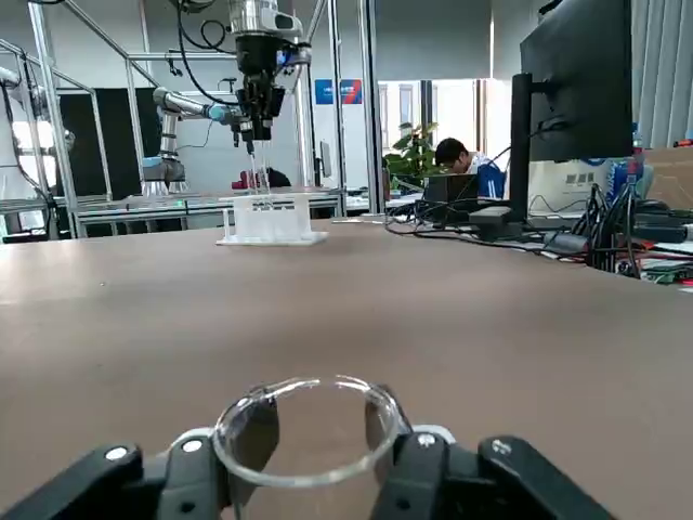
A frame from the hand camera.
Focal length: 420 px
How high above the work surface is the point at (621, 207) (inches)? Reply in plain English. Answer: It's 2.7 inches up.
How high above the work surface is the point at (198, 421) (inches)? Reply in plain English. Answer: It's 0.0 inches up.
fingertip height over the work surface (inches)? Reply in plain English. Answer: I'd estimate 1.5 inches.
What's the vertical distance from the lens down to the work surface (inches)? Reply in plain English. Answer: The camera is at 4.8 inches.
